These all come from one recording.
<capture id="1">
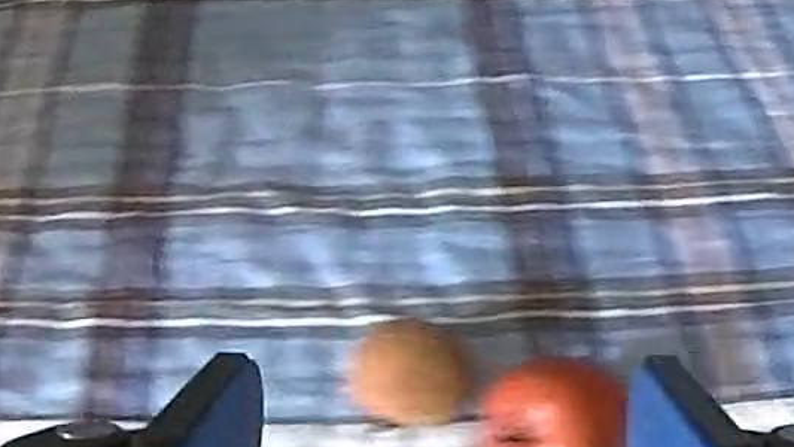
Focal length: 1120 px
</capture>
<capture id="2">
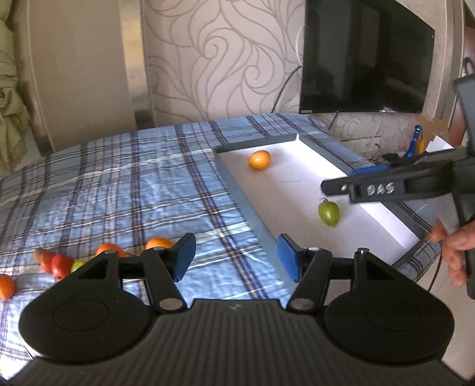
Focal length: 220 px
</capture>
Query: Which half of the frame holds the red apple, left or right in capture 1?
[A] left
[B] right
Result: [B] right
